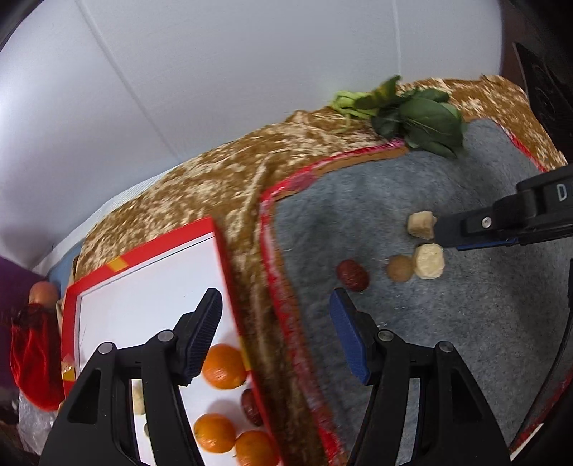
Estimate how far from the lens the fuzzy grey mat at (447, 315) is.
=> 12.4 centimeters
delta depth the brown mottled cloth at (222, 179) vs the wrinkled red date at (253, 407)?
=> 13.2 centimeters
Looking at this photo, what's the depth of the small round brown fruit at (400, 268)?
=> 14.3 centimeters
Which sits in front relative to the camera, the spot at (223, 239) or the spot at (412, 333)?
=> The spot at (412, 333)
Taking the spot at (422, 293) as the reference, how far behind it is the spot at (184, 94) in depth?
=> 8.6 centimeters
